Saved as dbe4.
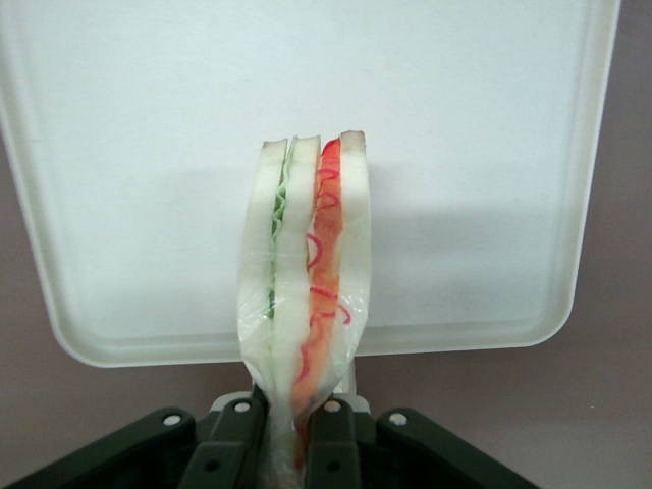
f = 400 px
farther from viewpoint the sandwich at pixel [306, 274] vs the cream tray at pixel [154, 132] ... the cream tray
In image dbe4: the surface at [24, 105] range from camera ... 0.25 m
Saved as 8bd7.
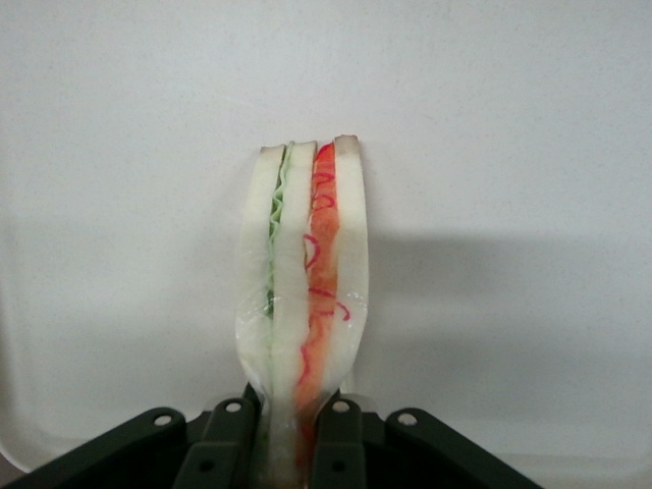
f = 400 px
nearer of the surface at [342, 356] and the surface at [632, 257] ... the surface at [342, 356]
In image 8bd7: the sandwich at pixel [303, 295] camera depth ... 0.13 m
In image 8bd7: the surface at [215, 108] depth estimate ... 0.19 m
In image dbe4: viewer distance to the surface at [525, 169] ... 0.28 m
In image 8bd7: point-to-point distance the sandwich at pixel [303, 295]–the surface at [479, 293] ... 0.11 m
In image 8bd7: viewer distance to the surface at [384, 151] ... 0.19 m
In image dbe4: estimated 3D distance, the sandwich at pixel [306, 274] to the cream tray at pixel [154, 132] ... 0.19 m
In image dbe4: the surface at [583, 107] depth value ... 0.27 m
